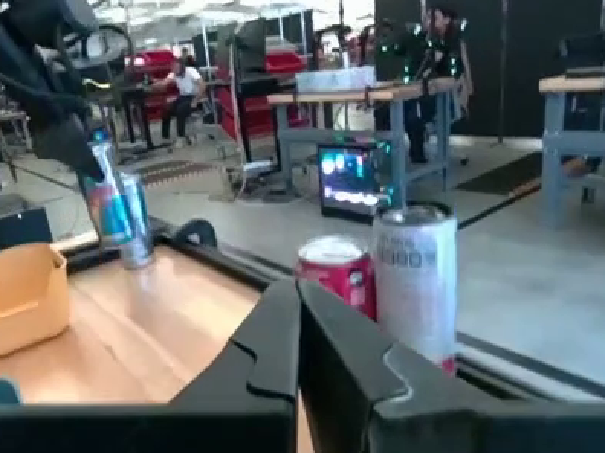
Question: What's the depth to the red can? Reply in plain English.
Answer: The red can is at a depth of 0.379 metres.

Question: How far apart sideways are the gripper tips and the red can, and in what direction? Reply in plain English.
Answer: The lateral move that lines the hand up with the red can is 0.054 metres to the right.

